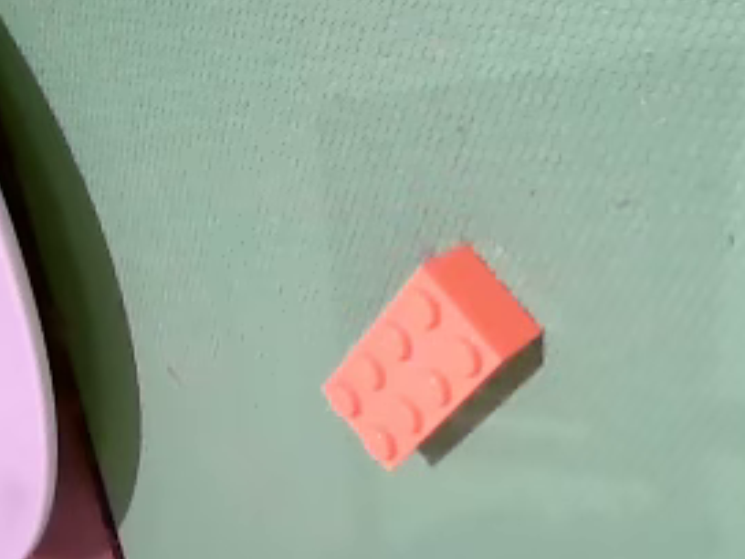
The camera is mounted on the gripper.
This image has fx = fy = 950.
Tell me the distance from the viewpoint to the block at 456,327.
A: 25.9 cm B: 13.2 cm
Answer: B
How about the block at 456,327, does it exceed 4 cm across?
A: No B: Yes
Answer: A
